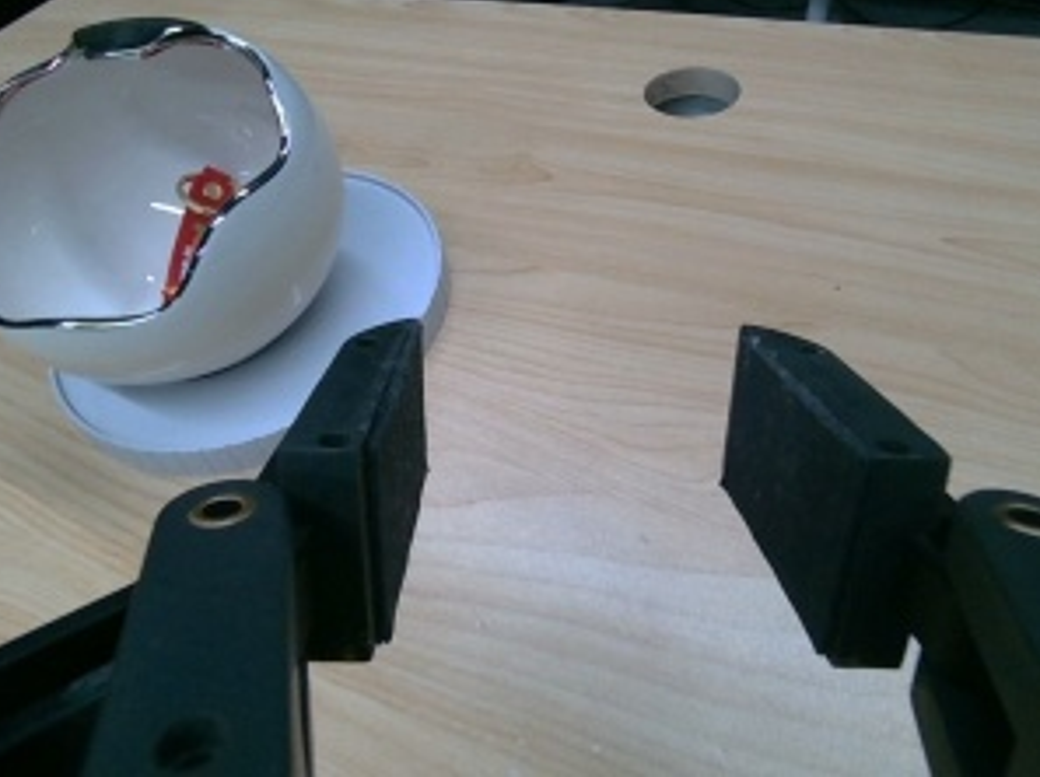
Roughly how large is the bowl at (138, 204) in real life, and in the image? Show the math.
Actual size ≈ 12.4 cm
Edge pixels: (11, 338), (283, 66)
Size in the image = √((283 − 11)² + (338 − 66)²) = 385 px
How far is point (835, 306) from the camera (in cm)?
29.2
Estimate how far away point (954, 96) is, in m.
0.371
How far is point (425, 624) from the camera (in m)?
0.231
